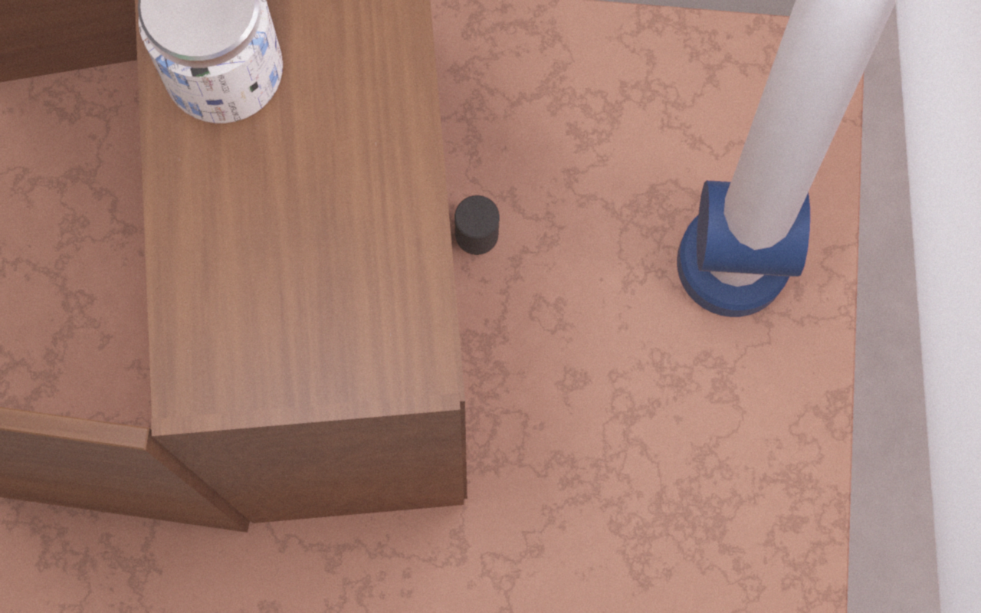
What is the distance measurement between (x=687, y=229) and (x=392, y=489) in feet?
1.255

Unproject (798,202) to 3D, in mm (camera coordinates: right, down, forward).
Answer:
(247, -83, 1324)

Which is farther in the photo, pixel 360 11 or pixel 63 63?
pixel 63 63

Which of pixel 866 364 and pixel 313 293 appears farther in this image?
pixel 866 364

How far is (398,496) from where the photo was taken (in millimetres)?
1392

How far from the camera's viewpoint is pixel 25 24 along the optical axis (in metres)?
1.465

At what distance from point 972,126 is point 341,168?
396mm

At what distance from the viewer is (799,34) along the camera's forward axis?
1.099 m

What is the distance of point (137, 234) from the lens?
5.061 ft

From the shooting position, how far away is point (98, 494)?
132.7 centimetres

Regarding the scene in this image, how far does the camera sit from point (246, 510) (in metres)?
1.391

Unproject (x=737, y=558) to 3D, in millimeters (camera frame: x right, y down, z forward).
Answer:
(221, 226, 1476)

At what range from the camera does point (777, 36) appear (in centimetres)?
159.7

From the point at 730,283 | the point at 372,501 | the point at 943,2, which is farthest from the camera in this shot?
the point at 730,283

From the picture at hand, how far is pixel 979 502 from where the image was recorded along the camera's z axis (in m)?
0.896

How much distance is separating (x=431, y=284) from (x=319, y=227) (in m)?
0.080

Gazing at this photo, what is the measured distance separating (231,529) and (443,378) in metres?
0.505

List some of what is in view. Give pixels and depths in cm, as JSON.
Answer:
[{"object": "cylinder", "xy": [477, 224], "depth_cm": 148.7}]
